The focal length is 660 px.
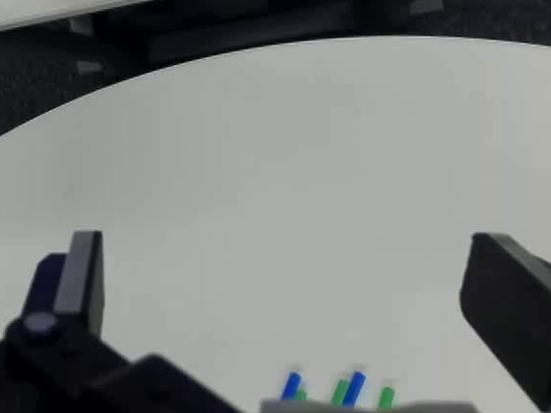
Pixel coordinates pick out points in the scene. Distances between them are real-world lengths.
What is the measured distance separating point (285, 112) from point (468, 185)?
13.2 centimetres

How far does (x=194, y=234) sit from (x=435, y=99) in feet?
0.63

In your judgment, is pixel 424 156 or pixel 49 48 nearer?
pixel 424 156

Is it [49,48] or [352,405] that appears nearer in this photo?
[352,405]

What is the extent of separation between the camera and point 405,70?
47.3 cm

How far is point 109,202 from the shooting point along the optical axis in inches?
19.33

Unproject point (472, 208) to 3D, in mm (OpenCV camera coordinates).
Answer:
(130, 0, 486)

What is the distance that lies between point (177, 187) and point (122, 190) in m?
0.04

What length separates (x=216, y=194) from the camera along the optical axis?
0.49 m

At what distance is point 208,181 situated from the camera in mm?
487

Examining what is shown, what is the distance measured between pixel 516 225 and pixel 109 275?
289 mm

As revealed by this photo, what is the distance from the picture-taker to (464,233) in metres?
0.49

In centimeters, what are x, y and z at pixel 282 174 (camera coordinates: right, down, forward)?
(0.4, -2.3, 48.5)

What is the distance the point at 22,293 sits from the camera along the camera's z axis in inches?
19.85

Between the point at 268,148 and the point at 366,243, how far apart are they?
3.78 inches

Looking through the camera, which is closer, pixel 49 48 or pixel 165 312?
pixel 165 312

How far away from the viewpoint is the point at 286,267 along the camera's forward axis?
1.628ft

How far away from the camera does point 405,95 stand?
0.47 m

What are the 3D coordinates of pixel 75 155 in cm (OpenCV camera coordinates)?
(-15.2, -3.9, 48.6)

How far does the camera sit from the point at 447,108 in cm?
47.6

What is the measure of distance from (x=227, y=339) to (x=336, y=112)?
18.6cm
